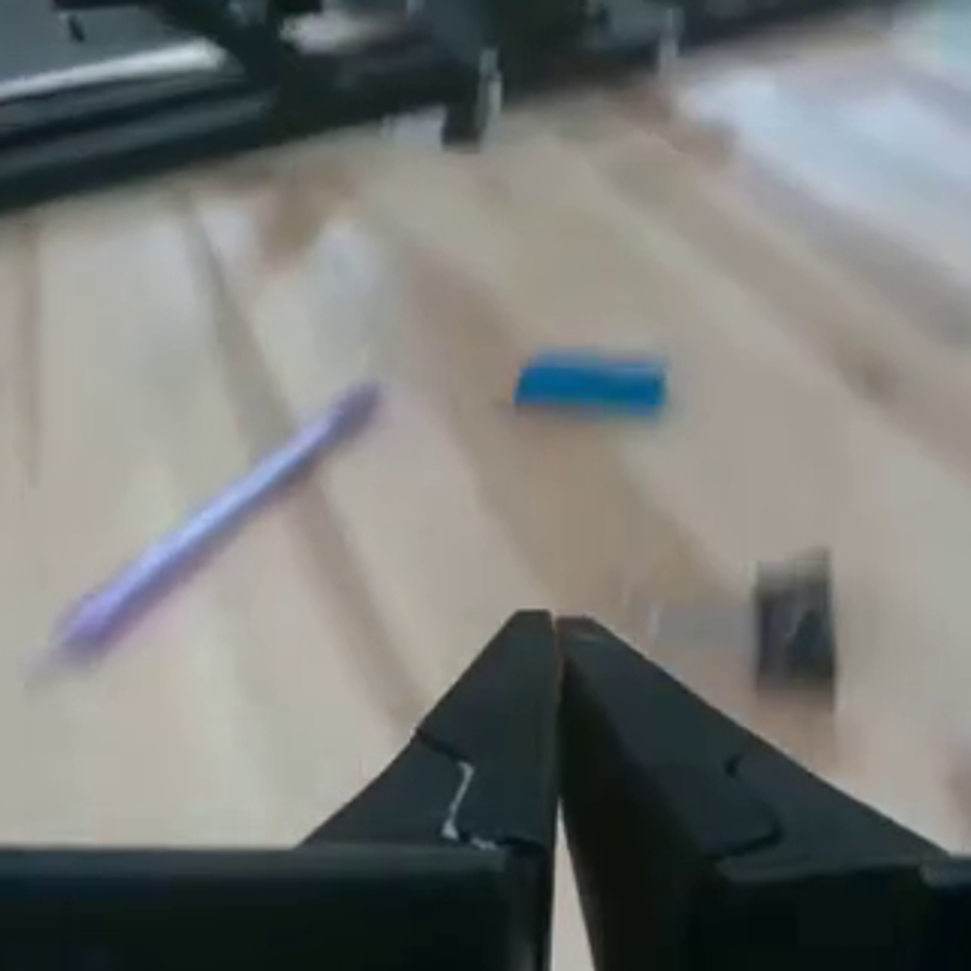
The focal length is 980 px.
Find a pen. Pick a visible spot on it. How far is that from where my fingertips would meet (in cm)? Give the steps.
Where the fingertips would meet: pixel (556, 651), depth ≈ 10.9 cm
Pen: pixel (218, 517), depth ≈ 29.9 cm
Ahead = object depth - fingertip depth = 29.9 - 10.9 = 19.0 cm
Right of the fingertips ≈ -8.5 cm
Down from the fingertips ≈ -0.9 cm
Straight-line distance = √(ahead² + right² + down²) = √(19.0² + (-8.5)² + (-0.9)²) = 20.8 cm
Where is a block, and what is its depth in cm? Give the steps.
Location: (586, 387)
Opposite edges: (518, 377), (668, 390)
Span in the image = √((668 - 518)² + (390 - 377)²) = 151 px
Physical span ≈ 5.1 cm
Depth = focal length × physical span / span in the image = 980 × 5.1 / 151 = 33.1 cm
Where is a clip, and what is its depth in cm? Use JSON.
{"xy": [791, 625], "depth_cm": 25.0}
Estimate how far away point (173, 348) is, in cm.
37.3
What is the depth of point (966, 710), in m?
0.237
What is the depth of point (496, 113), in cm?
51.2
